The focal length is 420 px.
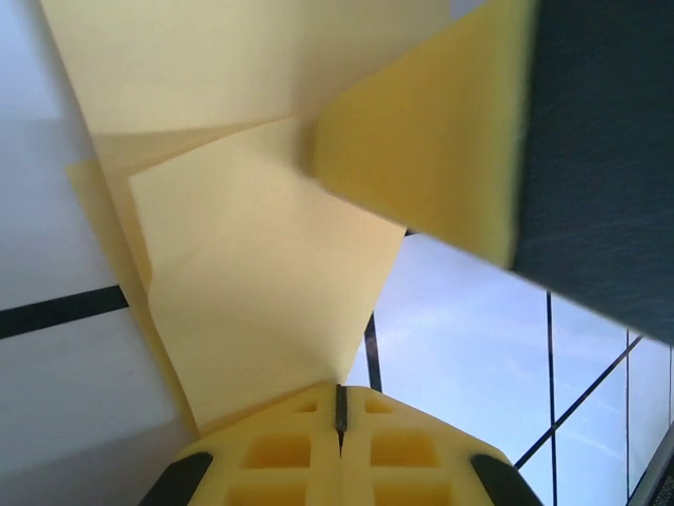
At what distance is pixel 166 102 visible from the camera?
7.0 centimetres

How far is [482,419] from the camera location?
0.464ft

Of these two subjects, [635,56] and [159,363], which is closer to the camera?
[635,56]

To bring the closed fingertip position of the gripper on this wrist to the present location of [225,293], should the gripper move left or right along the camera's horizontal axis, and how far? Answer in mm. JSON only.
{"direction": "left", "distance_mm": 22}

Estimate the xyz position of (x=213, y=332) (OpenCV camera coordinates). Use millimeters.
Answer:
(-23, 14, 78)

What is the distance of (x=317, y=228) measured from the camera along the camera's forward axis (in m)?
0.090

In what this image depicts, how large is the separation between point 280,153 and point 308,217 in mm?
14

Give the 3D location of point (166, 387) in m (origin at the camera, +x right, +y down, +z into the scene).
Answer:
(-0.030, 0.023, 0.073)

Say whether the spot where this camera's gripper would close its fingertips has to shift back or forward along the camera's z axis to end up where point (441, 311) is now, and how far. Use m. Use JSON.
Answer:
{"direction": "forward", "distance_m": 0.030}

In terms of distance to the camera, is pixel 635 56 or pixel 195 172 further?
pixel 195 172

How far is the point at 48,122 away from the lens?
2.38 inches

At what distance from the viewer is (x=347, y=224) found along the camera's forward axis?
0.095m

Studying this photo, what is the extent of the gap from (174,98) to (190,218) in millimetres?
21

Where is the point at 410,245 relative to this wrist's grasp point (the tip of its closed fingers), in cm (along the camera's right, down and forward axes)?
(1.9, -3.7, 1.9)

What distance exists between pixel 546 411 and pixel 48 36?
19.9 cm

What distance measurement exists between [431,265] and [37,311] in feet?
0.302

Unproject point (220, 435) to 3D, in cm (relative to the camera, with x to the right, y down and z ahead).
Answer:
(-1.9, 3.0, 7.0)

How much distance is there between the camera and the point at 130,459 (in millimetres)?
70

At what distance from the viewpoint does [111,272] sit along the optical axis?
0.067 m

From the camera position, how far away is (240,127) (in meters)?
0.079

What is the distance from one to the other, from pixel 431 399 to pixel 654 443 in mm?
274

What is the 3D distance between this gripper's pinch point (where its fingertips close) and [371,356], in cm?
1.6

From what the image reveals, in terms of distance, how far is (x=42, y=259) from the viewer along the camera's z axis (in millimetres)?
61

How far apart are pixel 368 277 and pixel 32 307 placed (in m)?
0.066
